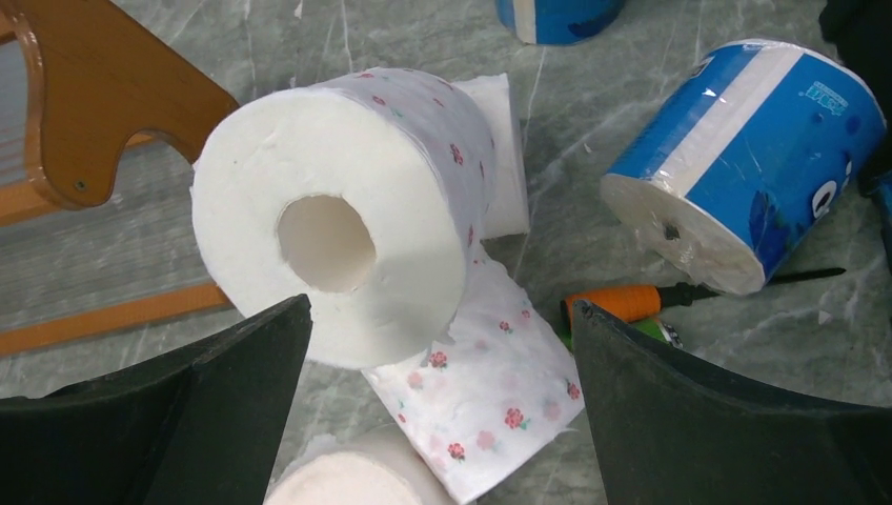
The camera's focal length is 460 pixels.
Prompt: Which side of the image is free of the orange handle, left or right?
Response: left

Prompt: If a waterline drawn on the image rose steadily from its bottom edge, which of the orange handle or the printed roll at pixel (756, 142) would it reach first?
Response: the orange handle

